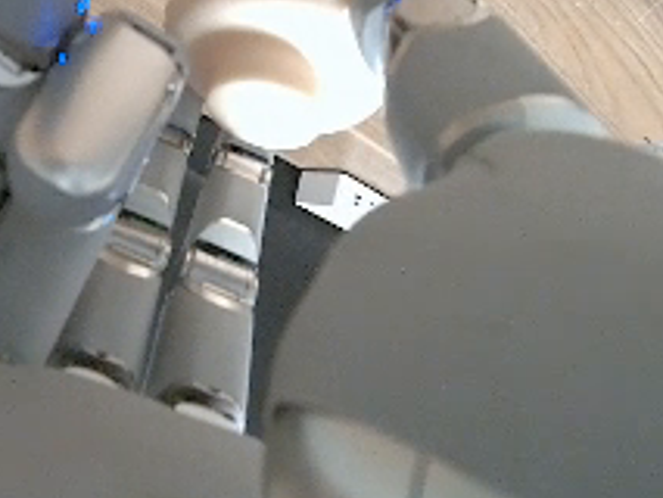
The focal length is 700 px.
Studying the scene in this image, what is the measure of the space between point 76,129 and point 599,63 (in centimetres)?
49.6

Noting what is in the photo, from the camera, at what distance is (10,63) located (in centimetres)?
8.2

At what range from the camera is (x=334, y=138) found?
0.79 metres

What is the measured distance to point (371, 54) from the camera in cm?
12.6

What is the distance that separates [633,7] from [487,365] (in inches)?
17.61

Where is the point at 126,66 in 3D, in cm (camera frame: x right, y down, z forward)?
(-2.7, -2.2, 8.5)

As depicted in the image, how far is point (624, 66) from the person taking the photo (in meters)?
0.52

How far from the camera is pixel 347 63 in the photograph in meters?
0.13

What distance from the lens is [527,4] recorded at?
0.47 meters

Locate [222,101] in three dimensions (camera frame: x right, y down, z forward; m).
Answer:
(-0.023, -0.028, 0.138)

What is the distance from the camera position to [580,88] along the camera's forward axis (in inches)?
22.17

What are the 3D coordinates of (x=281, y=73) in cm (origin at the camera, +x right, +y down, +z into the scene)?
(-1.0, -3.1, 13.4)

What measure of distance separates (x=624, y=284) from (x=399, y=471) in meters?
0.02

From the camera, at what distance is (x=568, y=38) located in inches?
19.55

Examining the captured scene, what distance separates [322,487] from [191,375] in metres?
0.07

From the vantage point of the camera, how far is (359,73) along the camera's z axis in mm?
135
